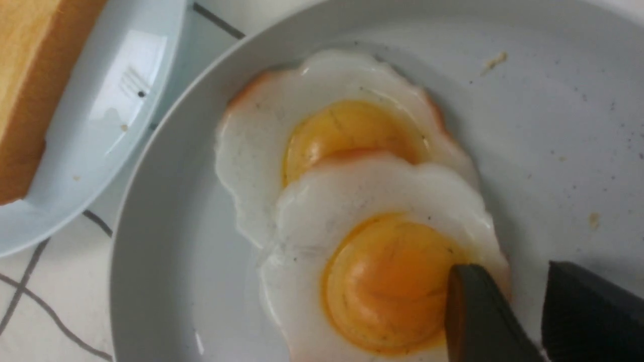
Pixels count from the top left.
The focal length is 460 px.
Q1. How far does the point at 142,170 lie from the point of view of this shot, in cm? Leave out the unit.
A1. 13.7

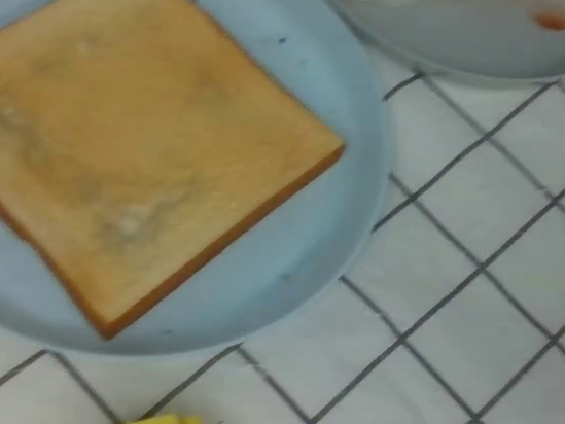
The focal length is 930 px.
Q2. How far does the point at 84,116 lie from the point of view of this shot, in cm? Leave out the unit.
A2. 34.9

